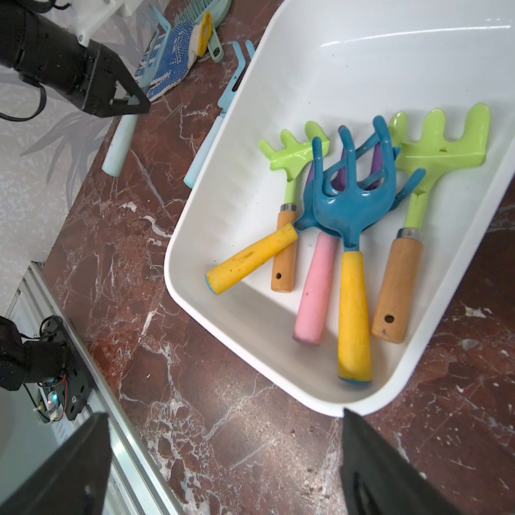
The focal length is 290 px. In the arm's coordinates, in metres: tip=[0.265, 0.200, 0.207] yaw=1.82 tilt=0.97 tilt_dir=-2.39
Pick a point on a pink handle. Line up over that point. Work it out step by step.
Pink handle: pixel (310, 324)
Where the gripper would land: (339, 396)
Error right in the picture ≈ -0.027 m
Error up in the picture ≈ 0.053 m
Picture right, in the arm's axes = (cos(yaw), sin(yaw)) = (cos(1.82), sin(1.82)) = (-0.247, 0.969)
Picture up, in the arm's axes = (-sin(yaw), cos(yaw)) = (-0.969, -0.247)
Move = error right × picture right + error up × picture up = -0.027 × (-0.247, 0.969) + 0.053 × (-0.969, -0.247) = (-0.045, -0.039) m
Target = tip + move = (0.265, 0.200) + (-0.045, -0.039) = (0.220, 0.161) m
Distance to move = √((-0.045)² + (-0.039)²) = 0.060 m
Lined up to begin with (within 0.02 m)? 0.060 ≥ 0.02, so no
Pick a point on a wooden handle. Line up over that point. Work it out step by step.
Wooden handle: pixel (392, 312)
Where the gripper would land: (339, 396)
Error right in the picture ≈ 0.040 m
Error up in the picture ≈ 0.057 m
Picture right, in the arm's axes = (cos(yaw), sin(yaw)) = (cos(1.82), sin(1.82)) = (-0.247, 0.969)
Picture up, in the arm's axes = (-sin(yaw), cos(yaw)) = (-0.969, -0.247)
Move = error right × picture right + error up × picture up = 0.040 × (-0.247, 0.969) + 0.057 × (-0.969, -0.247) = (-0.065, 0.025) m
Target = tip + move = (0.265, 0.200) + (-0.065, 0.025) = (0.200, 0.225) m
Distance to move = √((-0.065)² + 0.025²) = 0.070 m
Lined up to begin with (within 0.02 m)? 0.070 ≥ 0.02, so no
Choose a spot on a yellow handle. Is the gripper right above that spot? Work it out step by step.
Yellow handle: pixel (229, 272)
Where the gripper would land: (339, 396)
Error right in the picture ≈ -0.094 m
Error up in the picture ≈ 0.102 m
Picture right, in the arm's axes = (cos(yaw), sin(yaw)) = (cos(1.82), sin(1.82)) = (-0.247, 0.969)
Picture up, in the arm's axes = (-sin(yaw), cos(yaw)) = (-0.969, -0.247)
Move = error right × picture right + error up × picture up = -0.094 × (-0.247, 0.969) + 0.102 × (-0.969, -0.247) = (-0.076, -0.116) m
Target = tip + move = (0.265, 0.200) + (-0.076, -0.116) = (0.189, 0.084) m
Distance to move = √((-0.076)² + (-0.116)²) = 0.139 m
Lined up (within 0.02 m)? 0.139 ≥ 0.02, so no
